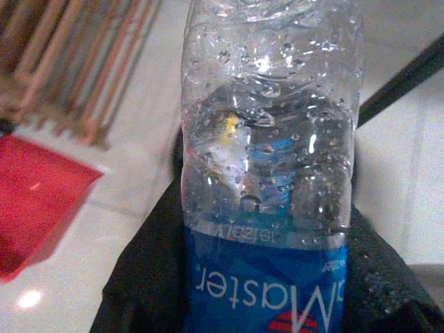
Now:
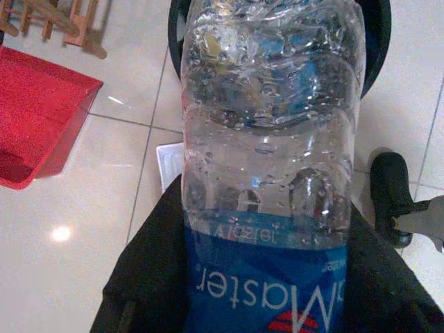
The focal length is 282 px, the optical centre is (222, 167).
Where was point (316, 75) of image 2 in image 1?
moved
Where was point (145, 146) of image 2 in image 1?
hidden
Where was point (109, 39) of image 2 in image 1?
[113, 136]
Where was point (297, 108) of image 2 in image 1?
moved
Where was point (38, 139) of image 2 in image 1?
[32, 222]
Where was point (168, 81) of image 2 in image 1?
[164, 175]
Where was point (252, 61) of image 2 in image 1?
moved
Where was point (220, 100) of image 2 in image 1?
moved
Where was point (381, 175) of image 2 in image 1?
hidden
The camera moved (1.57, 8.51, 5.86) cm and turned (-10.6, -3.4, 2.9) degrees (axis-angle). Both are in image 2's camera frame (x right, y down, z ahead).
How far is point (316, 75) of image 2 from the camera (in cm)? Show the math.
In image 1: it moved, so can't triangulate
Estimated depth ≈ 7.0 cm
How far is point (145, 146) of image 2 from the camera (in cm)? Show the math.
In image 1: hidden, so can't triangulate
Estimated depth ≈ 58.8 cm
